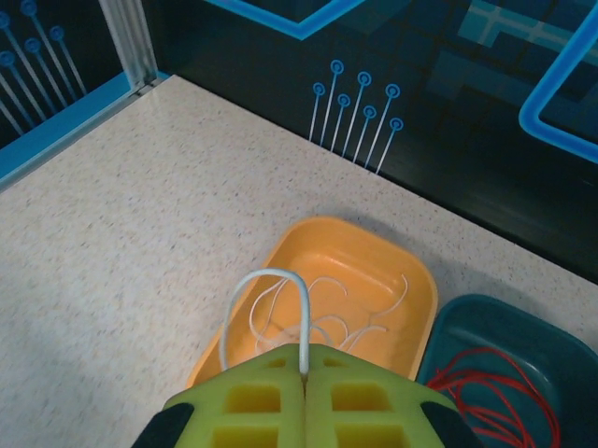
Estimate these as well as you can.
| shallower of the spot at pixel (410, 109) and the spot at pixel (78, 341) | The spot at pixel (78, 341) |
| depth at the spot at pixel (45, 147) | 50.7 centimeters |
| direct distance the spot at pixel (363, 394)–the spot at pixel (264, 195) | 41.5 centimeters |
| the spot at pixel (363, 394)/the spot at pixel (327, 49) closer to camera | The spot at pixel (363, 394) |
